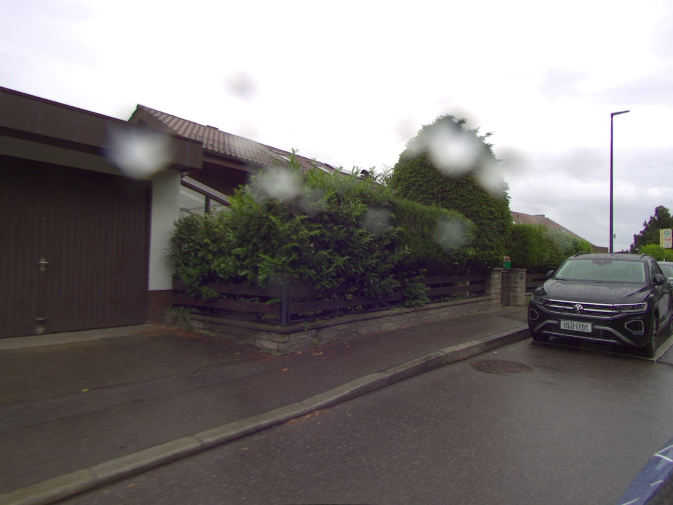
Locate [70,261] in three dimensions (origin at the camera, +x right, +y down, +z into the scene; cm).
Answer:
(-379, 11, 592)

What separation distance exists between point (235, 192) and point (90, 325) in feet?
9.46

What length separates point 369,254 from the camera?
6967 millimetres

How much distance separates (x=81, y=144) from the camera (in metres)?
5.80

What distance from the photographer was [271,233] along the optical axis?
574 centimetres

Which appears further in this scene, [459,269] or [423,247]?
[459,269]

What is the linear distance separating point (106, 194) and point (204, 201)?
6.17 feet

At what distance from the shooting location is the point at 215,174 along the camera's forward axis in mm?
13244

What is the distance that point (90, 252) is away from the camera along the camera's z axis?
20.1 ft

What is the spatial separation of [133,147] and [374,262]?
13.3ft

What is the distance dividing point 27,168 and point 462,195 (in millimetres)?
7877

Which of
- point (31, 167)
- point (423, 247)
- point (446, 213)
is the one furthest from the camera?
point (446, 213)

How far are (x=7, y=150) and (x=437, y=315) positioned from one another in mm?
7435

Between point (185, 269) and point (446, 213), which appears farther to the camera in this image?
point (446, 213)

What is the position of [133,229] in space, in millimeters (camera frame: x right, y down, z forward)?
(-3227, -343, 6611)

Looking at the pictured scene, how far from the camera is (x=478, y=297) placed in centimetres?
968

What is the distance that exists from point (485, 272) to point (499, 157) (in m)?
2.73

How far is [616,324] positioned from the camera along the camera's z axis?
615cm

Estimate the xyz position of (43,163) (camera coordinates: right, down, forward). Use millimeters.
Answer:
(-3996, -1163, 5637)

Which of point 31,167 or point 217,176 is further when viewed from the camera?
point 217,176

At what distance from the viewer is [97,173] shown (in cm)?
618

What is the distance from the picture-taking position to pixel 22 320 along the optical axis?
18.0 feet

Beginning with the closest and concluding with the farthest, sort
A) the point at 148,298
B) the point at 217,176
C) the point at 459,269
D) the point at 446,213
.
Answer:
the point at 148,298, the point at 446,213, the point at 459,269, the point at 217,176
